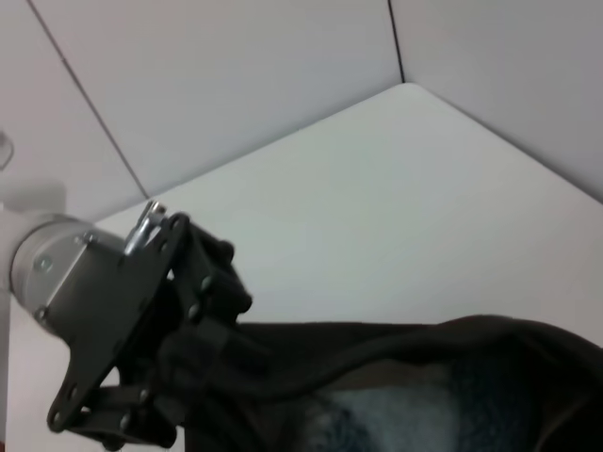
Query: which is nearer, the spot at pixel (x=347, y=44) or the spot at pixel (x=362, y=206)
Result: The spot at pixel (x=362, y=206).
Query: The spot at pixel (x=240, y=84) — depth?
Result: ~72.0 cm.
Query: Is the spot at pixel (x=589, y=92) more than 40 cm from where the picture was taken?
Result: Yes.
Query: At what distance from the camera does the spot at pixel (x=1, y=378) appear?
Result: ~57.9 cm.
